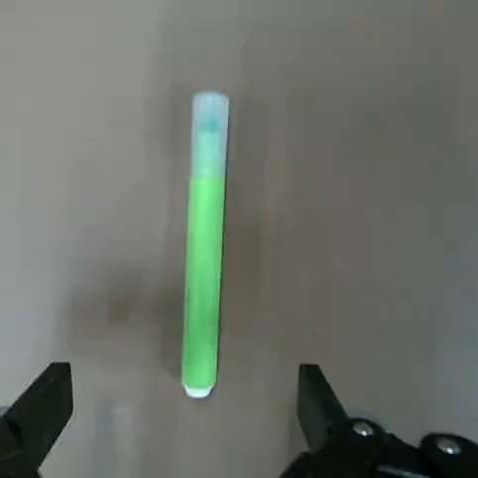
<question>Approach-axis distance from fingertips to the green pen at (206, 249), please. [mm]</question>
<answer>20</answer>
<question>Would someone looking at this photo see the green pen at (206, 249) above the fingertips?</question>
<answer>yes</answer>
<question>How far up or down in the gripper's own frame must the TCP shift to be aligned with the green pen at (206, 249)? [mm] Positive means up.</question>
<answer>46</answer>
